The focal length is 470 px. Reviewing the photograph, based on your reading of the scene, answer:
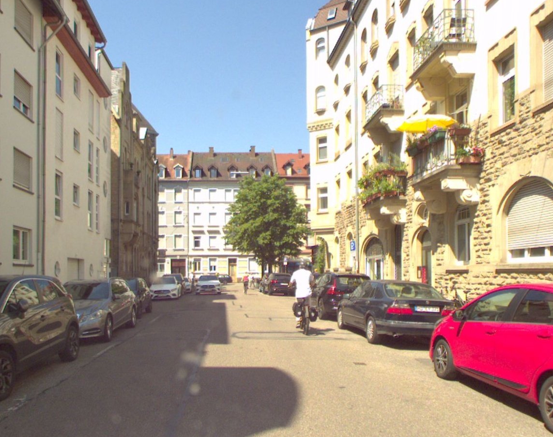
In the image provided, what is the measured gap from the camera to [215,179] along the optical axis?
72.4 meters

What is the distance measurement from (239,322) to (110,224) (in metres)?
18.9

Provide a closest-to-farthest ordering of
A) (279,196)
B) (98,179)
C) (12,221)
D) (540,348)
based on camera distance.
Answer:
(540,348) → (12,221) → (98,179) → (279,196)

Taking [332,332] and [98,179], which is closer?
[332,332]

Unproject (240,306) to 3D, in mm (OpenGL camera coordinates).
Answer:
(-1730, -4032, -21403)

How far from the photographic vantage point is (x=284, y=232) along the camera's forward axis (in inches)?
1703

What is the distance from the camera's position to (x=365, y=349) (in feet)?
31.3

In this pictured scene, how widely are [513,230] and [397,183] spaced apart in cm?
789

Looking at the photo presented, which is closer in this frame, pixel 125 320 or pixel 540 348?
pixel 540 348

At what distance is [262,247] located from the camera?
144ft

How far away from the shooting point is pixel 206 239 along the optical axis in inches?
2800

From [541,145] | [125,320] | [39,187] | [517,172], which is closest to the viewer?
[541,145]

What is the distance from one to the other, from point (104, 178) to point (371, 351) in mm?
23968

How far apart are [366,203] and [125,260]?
2144cm

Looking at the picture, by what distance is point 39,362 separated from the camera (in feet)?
21.5

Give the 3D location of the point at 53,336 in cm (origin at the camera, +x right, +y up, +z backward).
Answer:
(-358, -187, -709)

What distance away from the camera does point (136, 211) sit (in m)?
36.6

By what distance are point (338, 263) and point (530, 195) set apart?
65.7ft

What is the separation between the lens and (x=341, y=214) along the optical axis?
1216 inches

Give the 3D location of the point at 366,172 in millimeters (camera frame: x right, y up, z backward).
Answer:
(4023, 1992, -22407)

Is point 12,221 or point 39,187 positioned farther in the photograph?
point 39,187

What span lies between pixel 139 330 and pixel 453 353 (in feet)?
27.8

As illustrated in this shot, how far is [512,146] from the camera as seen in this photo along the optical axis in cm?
1301
